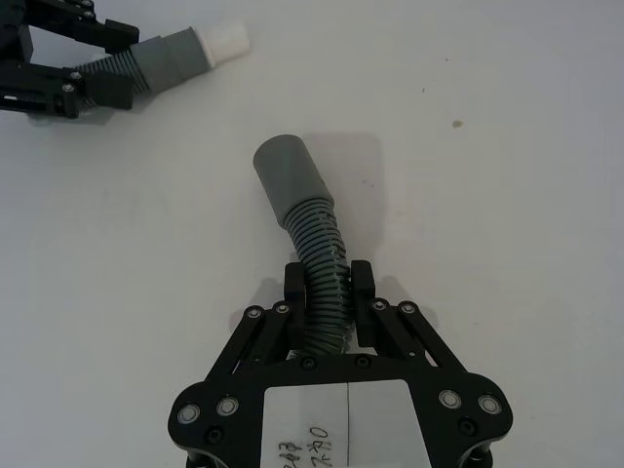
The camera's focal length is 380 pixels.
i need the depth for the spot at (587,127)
Approximately 0.179 m.

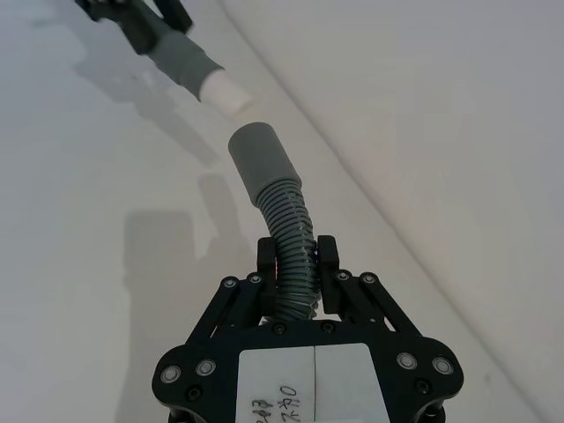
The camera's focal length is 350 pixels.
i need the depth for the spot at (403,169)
Approximately 0.398 m.

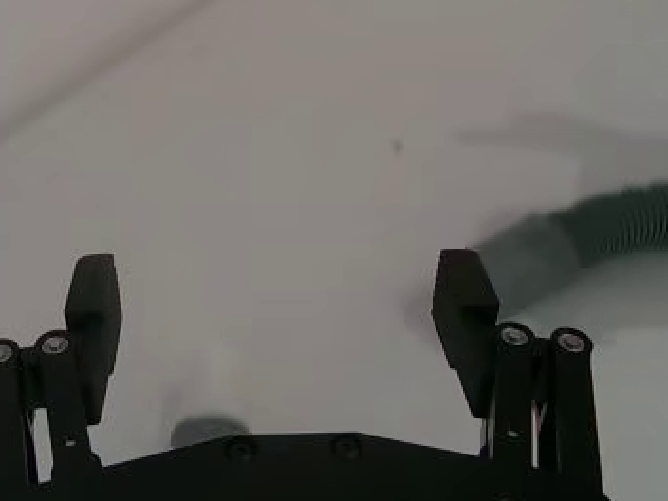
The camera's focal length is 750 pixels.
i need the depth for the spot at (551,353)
Approximately 0.144 m.

